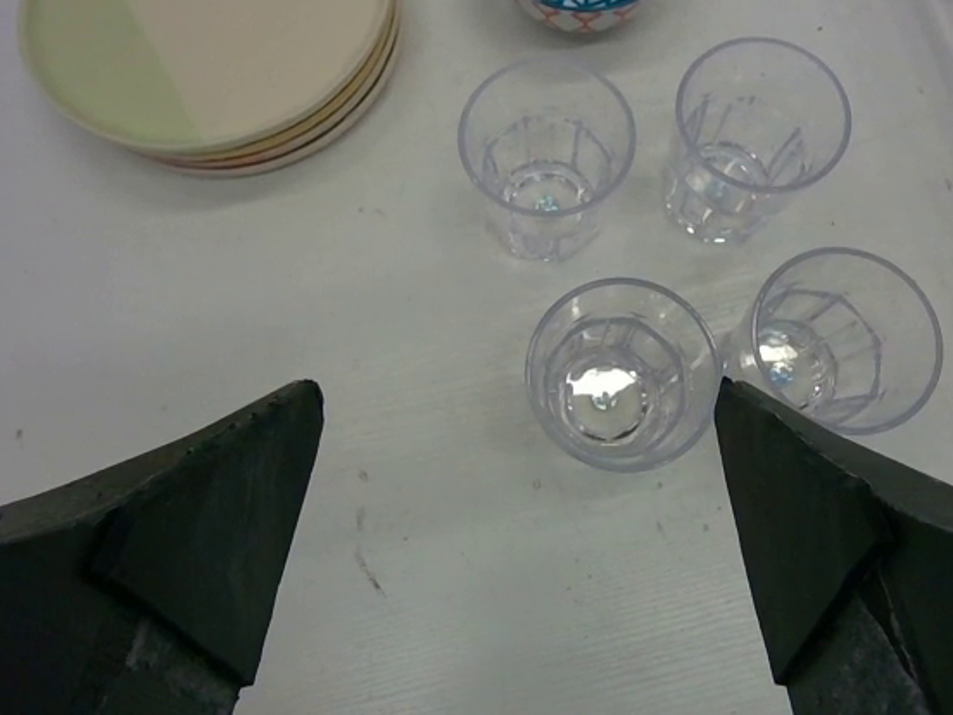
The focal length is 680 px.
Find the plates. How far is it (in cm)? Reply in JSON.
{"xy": [209, 30], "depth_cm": 39.2}
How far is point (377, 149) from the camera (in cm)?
41.3
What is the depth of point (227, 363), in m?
0.378
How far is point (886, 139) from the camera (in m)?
0.415
